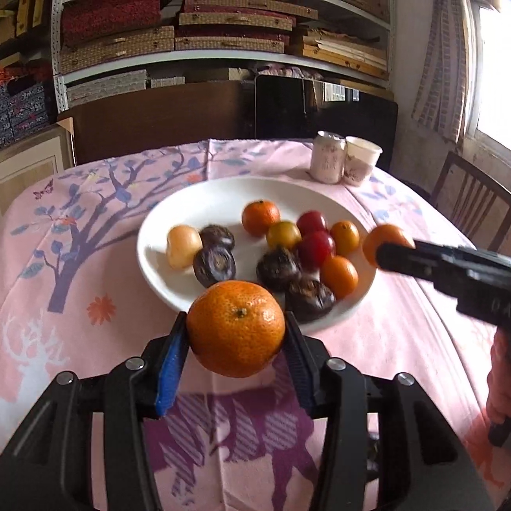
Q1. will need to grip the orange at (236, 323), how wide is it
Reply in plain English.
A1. 4.4 cm

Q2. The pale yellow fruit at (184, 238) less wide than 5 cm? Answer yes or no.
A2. yes

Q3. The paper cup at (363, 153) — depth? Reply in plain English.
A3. Somewhere near 36.3 cm.

